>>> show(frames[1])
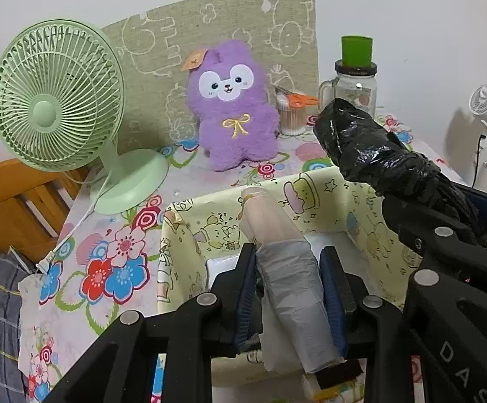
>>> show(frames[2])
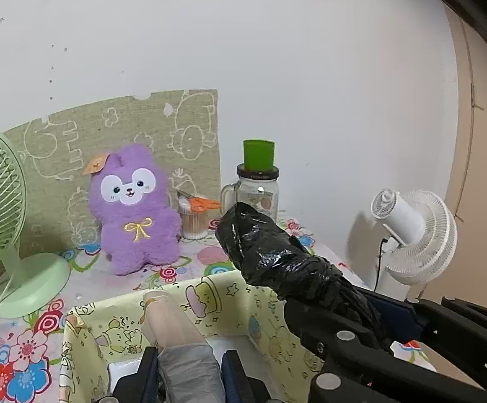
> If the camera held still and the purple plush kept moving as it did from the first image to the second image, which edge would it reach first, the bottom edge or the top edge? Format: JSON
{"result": "the bottom edge"}
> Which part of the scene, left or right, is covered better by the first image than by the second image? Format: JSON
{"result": "left"}
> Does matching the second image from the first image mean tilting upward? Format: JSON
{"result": "yes"}
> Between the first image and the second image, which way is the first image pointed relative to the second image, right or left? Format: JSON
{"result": "left"}
